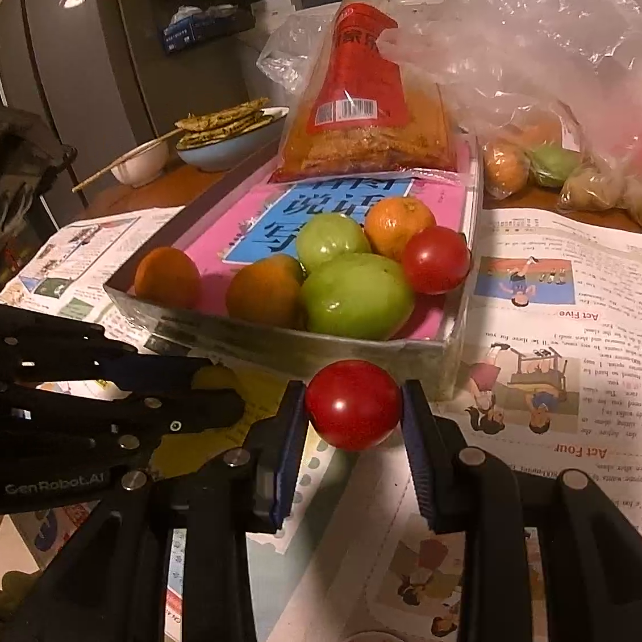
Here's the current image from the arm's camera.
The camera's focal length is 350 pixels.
Destination is the red tomato at x=351, y=396. Moving the plastic bag at x=364, y=115 there: closer to the camera or farther from the camera?
closer
On the screen, to get to the red tomato at x=351, y=396, which vertical direction does the plastic bag at x=364, y=115 need to take?
down
Is the red tomato at x=351, y=396 narrow enough for fingers limited to a 0.01 meters opening? True or false?
false
